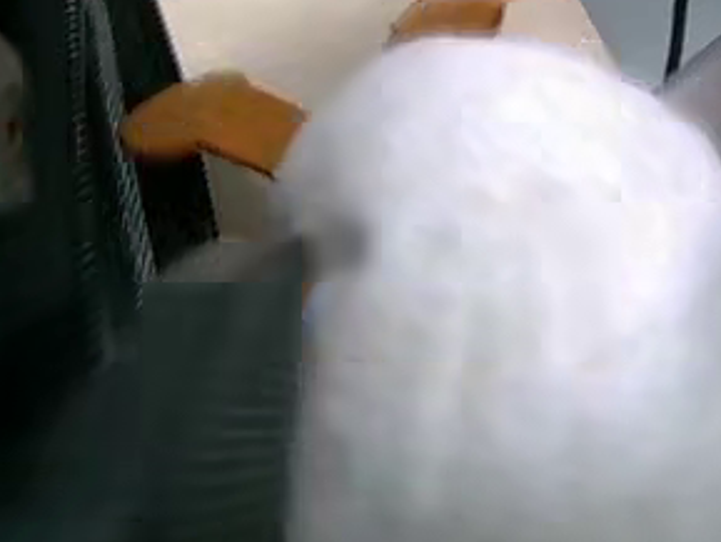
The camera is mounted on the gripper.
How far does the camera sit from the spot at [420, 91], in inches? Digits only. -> 3.8
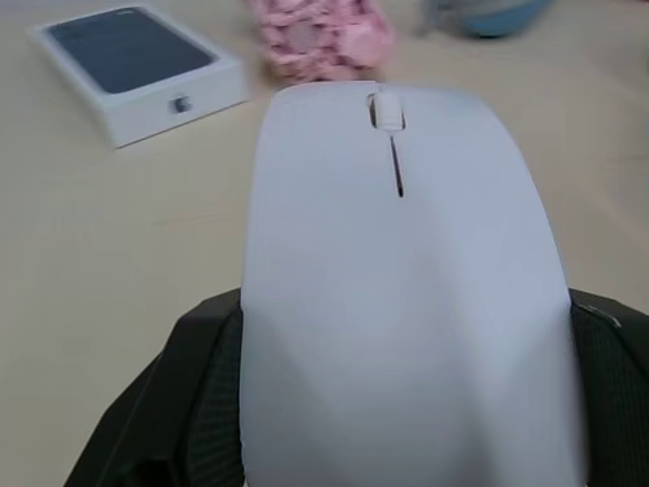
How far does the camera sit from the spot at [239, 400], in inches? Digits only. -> 2.9
